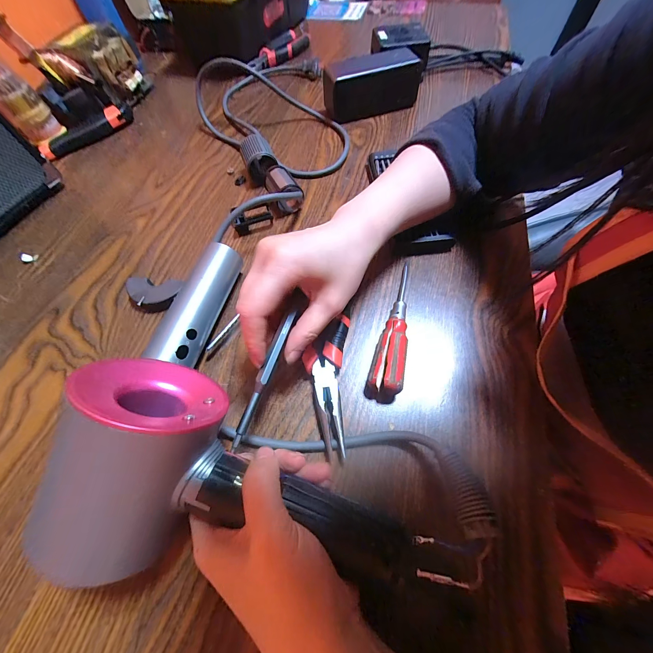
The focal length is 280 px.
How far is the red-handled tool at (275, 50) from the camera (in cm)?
53.1
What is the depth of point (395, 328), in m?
0.23
